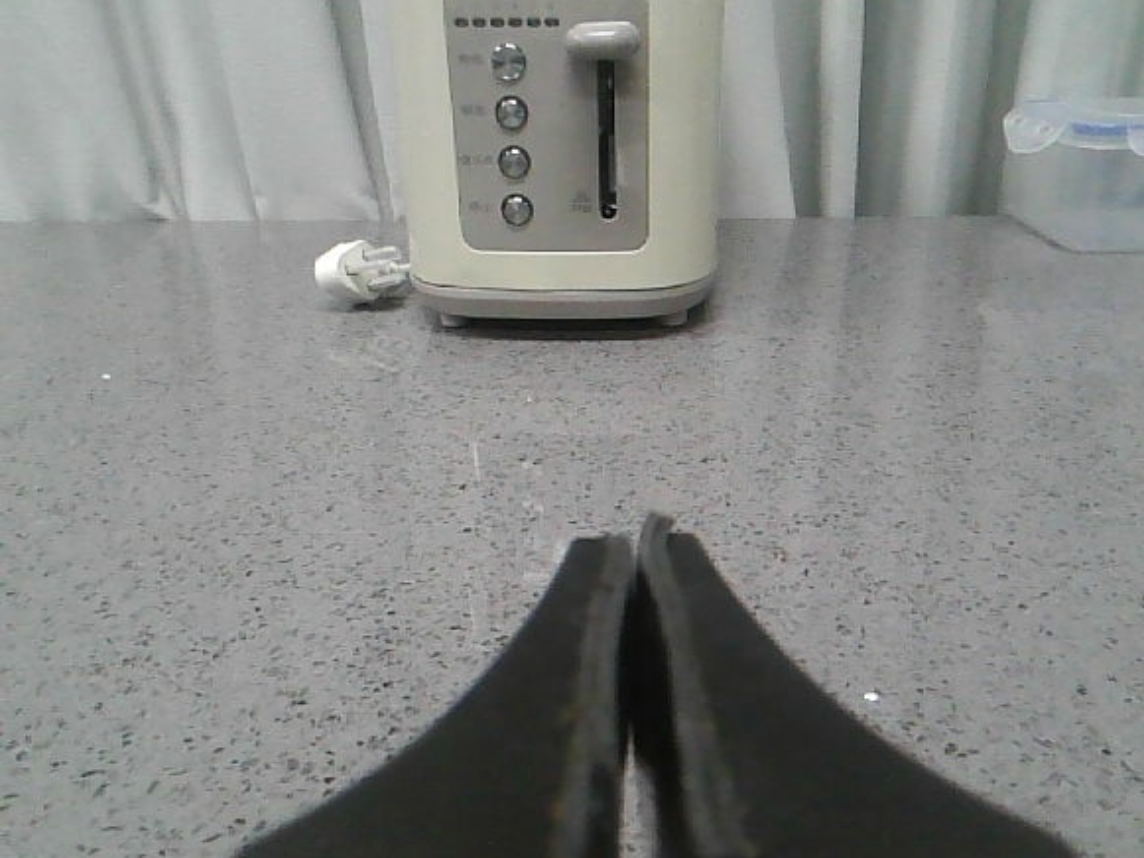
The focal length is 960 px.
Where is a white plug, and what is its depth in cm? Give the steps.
Location: (357, 272)
Edges: (361, 241), (361, 302)
Size in the image = 302 - 241 = 61 px
Real size ≈ 3.1 cm
Depth = focal length · real size / size in the image = 960 · 3.1 / 61 = 48.8 cm
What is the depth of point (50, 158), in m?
0.68
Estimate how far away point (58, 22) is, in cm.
64.4
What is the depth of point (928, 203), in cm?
69.4
